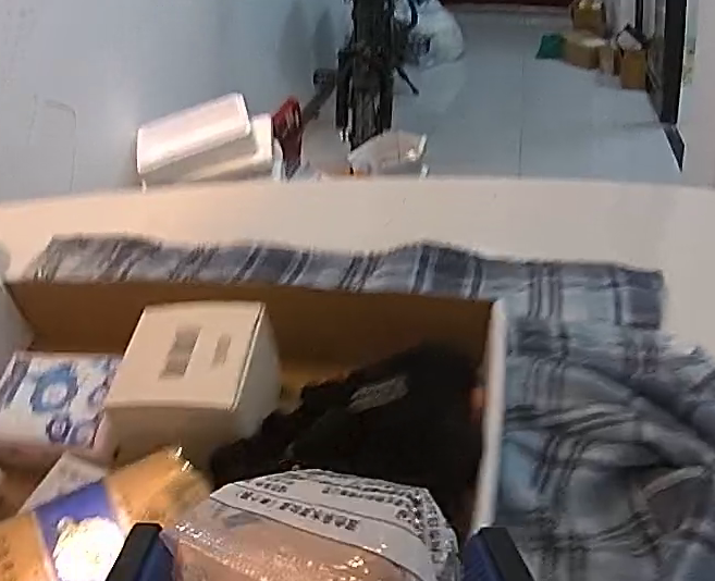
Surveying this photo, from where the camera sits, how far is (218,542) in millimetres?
110

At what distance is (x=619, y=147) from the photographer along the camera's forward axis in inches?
83.50

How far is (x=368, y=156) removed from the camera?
162.4 cm

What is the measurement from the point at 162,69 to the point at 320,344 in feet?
4.602

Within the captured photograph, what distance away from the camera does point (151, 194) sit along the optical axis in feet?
1.512

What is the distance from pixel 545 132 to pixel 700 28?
90.1 cm

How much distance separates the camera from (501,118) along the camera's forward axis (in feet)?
7.796

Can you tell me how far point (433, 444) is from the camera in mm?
193

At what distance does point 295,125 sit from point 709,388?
1537 mm

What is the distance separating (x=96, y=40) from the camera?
4.034 ft

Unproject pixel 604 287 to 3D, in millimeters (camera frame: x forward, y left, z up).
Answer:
(318, -123, 3)

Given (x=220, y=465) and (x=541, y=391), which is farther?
(x=541, y=391)

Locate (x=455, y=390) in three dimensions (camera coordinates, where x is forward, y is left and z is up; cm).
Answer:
(21.2, -3.2, -3.2)

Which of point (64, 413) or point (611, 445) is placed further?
point (64, 413)

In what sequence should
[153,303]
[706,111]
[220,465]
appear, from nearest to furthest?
[220,465] → [153,303] → [706,111]

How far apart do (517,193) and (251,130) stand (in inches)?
39.97

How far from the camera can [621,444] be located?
0.717 ft

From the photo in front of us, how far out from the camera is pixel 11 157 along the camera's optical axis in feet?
3.364

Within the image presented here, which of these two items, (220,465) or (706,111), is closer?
(220,465)

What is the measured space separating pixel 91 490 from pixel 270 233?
23.0cm

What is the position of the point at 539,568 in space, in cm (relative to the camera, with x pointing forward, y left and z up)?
(20.0, -6.1, -8.9)

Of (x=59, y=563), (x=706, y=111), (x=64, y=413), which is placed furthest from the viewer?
(x=706, y=111)

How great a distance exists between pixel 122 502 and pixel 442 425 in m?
0.099
